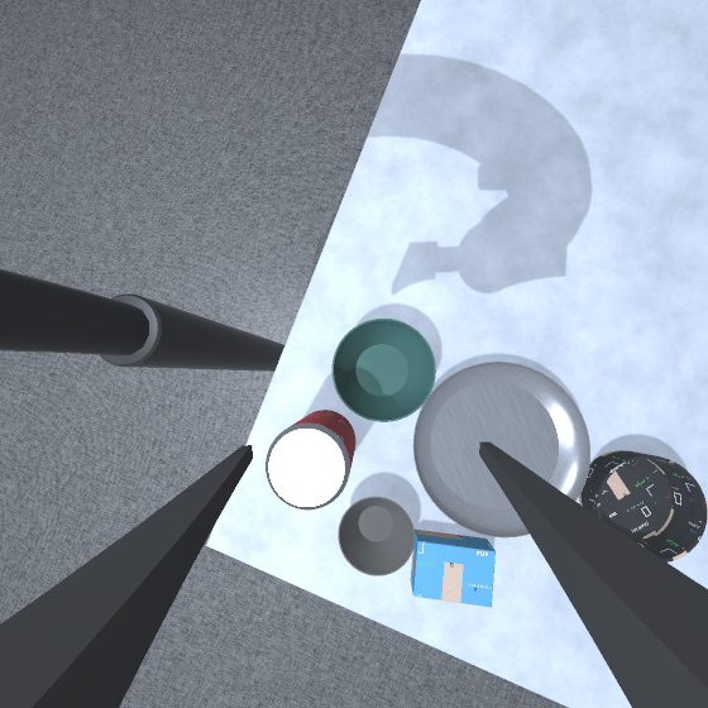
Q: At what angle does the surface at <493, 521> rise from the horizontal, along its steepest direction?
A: About 32 degrees.
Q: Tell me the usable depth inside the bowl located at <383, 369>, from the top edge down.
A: About 4.6 cm.
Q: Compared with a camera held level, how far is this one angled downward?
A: About 85 degrees.
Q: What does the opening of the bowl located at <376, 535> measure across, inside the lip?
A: About 7.9 cm.
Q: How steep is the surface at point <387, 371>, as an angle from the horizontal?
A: About 0 degrees.
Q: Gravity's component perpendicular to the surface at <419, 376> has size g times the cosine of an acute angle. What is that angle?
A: About 63 degrees.
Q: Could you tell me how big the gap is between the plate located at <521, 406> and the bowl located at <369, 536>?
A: About 3.1 cm.
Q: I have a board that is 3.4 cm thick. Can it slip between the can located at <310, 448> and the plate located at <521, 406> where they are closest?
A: Yes.
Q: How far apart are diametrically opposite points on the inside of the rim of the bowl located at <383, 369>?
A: About 10.5 cm.
